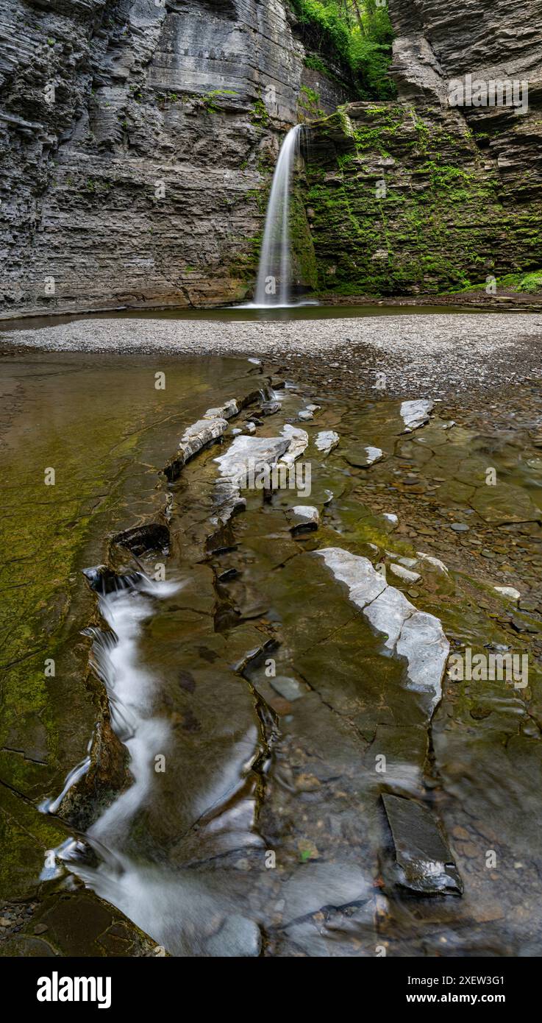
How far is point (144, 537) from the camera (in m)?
3.367
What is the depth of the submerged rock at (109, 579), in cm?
290.0
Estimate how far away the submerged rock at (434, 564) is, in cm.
329.7
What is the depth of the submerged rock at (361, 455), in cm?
482.8
